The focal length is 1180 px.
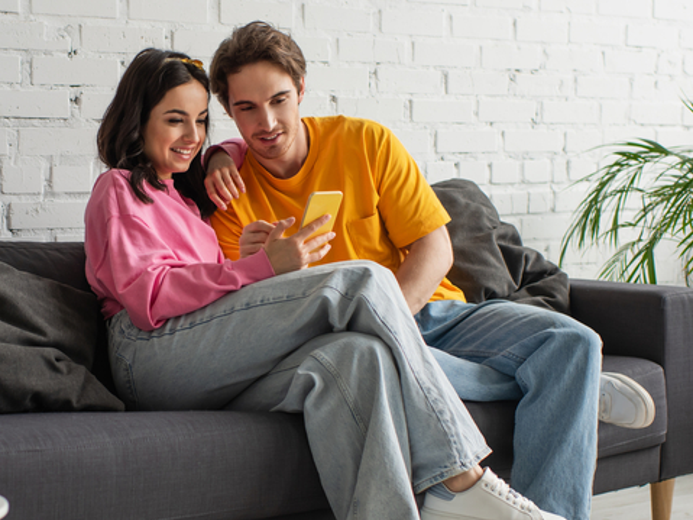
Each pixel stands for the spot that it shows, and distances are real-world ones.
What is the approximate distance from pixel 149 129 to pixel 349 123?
482mm

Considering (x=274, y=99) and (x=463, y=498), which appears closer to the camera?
(x=463, y=498)

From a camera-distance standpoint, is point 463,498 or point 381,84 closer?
point 463,498

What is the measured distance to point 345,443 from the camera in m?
2.05

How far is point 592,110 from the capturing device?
403 centimetres

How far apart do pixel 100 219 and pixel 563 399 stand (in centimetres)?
96

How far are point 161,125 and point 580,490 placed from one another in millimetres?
1083

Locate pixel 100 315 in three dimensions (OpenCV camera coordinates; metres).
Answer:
(-0.50, 0.11, 2.39)

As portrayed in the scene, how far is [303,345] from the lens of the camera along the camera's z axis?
7.00ft

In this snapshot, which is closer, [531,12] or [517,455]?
[517,455]

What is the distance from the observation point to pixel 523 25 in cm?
381

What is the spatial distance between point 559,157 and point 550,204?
16 cm

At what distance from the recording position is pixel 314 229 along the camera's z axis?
87.0 inches

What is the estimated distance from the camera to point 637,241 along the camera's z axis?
12.6ft

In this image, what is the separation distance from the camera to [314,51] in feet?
10.9

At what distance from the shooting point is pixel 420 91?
356cm

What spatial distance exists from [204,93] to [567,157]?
1858 mm

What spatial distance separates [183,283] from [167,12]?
1080 millimetres

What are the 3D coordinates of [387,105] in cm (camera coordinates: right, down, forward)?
(11, -45, 348)

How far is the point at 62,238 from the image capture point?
289 cm

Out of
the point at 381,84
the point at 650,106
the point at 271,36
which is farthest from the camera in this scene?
the point at 650,106

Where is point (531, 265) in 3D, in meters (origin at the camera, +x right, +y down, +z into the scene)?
(0.47, 0.02, 3.13)

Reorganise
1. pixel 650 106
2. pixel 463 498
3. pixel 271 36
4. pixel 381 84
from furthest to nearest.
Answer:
1. pixel 650 106
2. pixel 381 84
3. pixel 271 36
4. pixel 463 498
